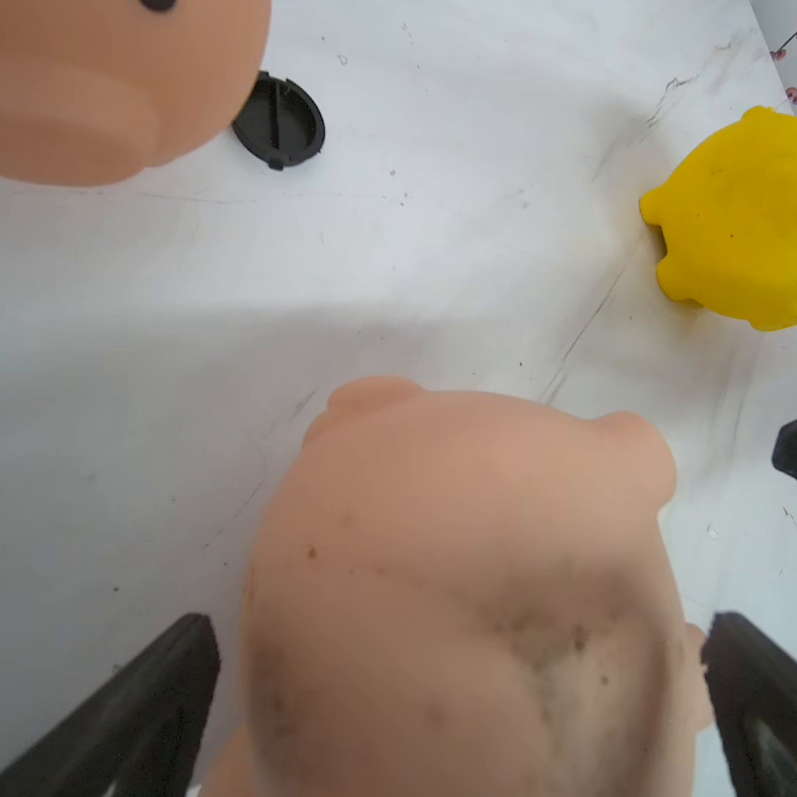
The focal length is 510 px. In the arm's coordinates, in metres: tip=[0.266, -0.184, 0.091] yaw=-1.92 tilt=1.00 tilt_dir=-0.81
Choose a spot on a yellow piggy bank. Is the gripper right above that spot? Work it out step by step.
Yellow piggy bank: pixel (763, 211)
Spot straight below the gripper: (315, 621)
Error right in the image ≈ 0.195 m
Error up in the image ≈ 0.177 m
Image right, in the arm's axes = (cos(yaw), sin(yaw)) = (cos(-1.92), sin(-1.92)) = (-0.342, -0.940)
Image up, in the arm's axes = (-sin(yaw), cos(yaw)) = (0.940, -0.342)
Move = error right × image right + error up × image up = 0.195 × (-0.342, -0.940) + 0.177 × (0.940, -0.342) = (0.100, -0.244) m
Target = tip + move = (0.266, -0.184) + (0.100, -0.244) = (0.366, -0.428) m
Length of the move = √(0.100² + (-0.244)²) = 0.264 m
Lined up (within 0.02 m)? 0.264 ≥ 0.02, so no
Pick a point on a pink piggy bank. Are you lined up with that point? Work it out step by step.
Pink piggy bank: pixel (50, 37)
Spot straight below the gripper: (315, 621)
Error right in the image ≈ -0.086 m
Error up in the image ≈ 0.095 m
Image right, in the arm's axes = (cos(yaw), sin(yaw)) = (cos(-1.92), sin(-1.92)) = (-0.342, -0.940)
Image up, in the arm's axes = (-sin(yaw), cos(yaw)) = (0.940, -0.342)
Move = error right × image right + error up × image up = -0.086 × (-0.342, -0.940) + 0.095 × (0.940, -0.342) = (0.119, 0.048) m
Target = tip + move = (0.266, -0.184) + (0.119, 0.048) = (0.385, -0.136) m
Length of the move = √(0.119² + 0.048²) = 0.128 m
Lined up (within 0.02 m)? 0.128 ≥ 0.02, so no
